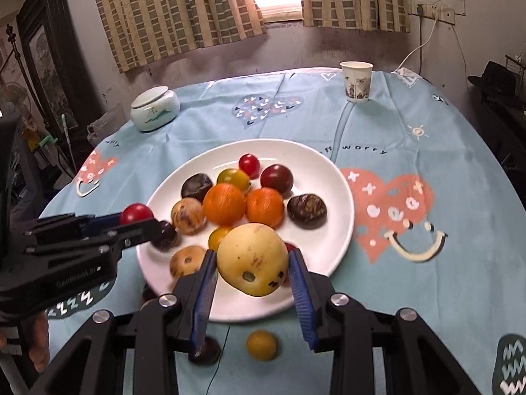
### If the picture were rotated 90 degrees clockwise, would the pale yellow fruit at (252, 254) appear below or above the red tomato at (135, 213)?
below

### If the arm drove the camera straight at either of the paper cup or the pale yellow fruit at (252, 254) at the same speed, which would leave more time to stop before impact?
the paper cup

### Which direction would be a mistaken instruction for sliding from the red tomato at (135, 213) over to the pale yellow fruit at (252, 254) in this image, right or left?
left

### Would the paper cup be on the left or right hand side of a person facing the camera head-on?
left

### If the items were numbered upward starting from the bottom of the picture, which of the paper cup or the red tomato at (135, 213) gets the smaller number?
the red tomato

